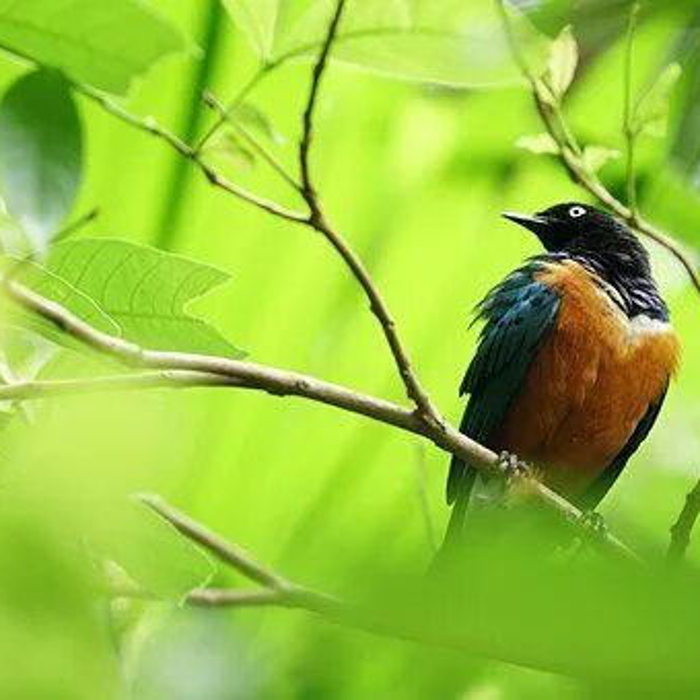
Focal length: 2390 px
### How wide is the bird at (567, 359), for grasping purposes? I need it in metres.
About 0.074 m, judging by the image.

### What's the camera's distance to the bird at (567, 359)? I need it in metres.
That's 0.909 m.

